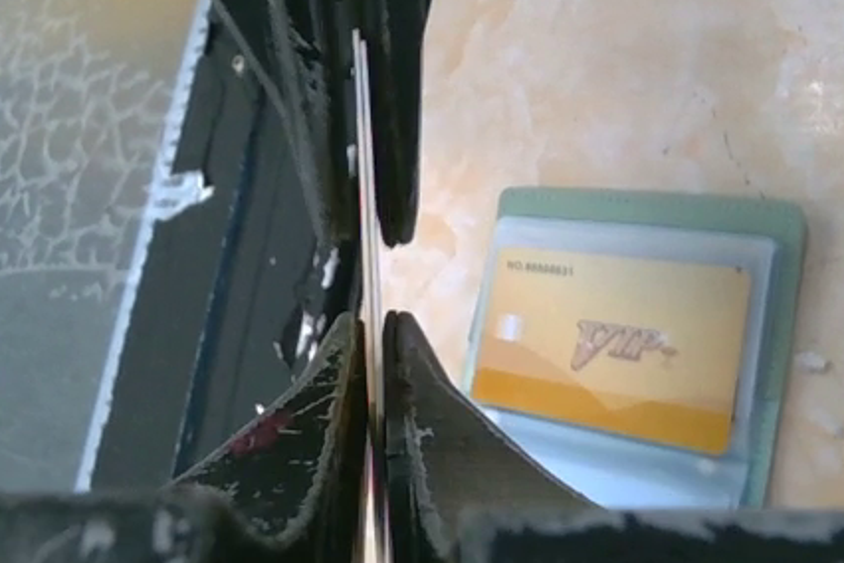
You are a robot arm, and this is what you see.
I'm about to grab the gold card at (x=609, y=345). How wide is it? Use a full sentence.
A grasp on the gold card at (x=609, y=345) requires a jaw opening of about 53 mm.

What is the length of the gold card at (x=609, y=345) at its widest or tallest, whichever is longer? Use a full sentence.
The actual length of the gold card at (x=609, y=345) is close to 84 mm.

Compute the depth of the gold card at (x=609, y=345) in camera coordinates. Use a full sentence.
The gold card at (x=609, y=345) sits 267 mm from the camera.

